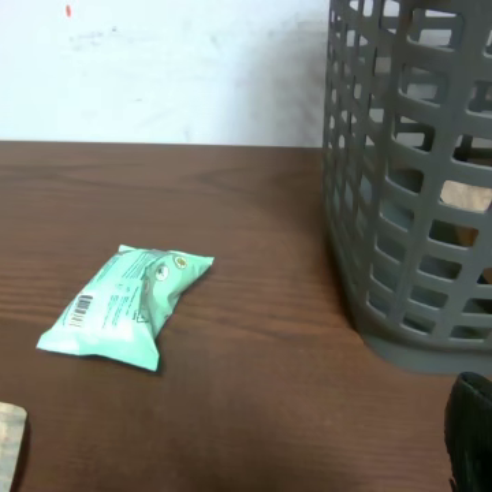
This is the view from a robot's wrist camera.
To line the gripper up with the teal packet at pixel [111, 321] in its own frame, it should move 5.2 cm to the left and 10.1 cm down.
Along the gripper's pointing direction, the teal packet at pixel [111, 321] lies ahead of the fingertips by 17.0 cm.
